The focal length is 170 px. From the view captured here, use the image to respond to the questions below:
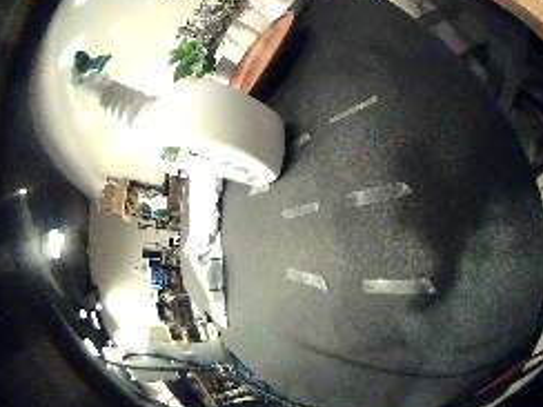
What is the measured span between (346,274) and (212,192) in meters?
0.29

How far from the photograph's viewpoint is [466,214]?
5.2 cm

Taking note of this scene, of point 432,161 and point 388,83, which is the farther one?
point 388,83

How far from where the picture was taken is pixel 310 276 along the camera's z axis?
146mm

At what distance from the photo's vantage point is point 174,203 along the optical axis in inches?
61.45

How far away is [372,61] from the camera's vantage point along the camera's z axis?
0.10m

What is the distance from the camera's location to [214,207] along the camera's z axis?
34.6cm

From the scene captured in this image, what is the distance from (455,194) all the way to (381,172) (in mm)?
51

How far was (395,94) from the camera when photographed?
0.276 feet

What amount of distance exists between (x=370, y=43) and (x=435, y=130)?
12.5 cm

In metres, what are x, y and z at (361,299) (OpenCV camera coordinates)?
(0.059, 0.074, 0.105)

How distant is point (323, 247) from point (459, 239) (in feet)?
0.33

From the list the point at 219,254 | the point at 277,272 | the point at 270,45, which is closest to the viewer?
the point at 277,272

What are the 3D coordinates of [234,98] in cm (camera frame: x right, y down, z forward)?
(-3.8, -8.9, 13.2)

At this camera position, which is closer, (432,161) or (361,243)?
(432,161)

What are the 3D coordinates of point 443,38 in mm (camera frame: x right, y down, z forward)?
(682, -667, 200)

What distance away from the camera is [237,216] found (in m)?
0.28

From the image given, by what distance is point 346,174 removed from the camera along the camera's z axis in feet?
0.40

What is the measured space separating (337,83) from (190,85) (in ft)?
0.47

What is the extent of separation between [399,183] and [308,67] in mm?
201

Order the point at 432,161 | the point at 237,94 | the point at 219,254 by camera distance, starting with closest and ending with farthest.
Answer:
the point at 432,161, the point at 237,94, the point at 219,254

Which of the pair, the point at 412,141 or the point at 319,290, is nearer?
the point at 412,141

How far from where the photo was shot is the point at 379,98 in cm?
9.5
